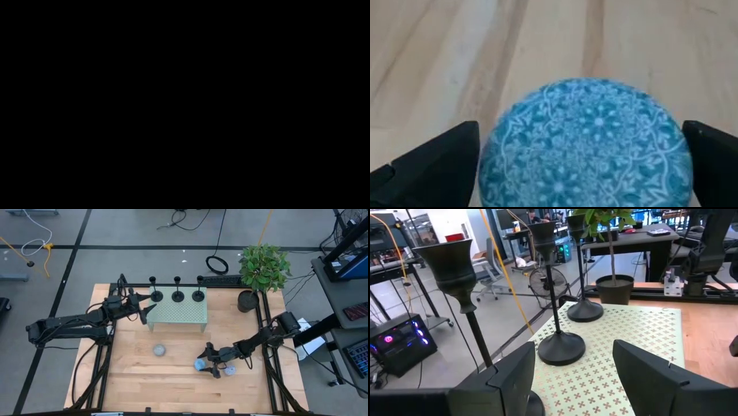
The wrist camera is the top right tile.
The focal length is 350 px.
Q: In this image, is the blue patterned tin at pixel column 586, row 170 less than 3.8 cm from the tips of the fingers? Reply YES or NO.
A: YES
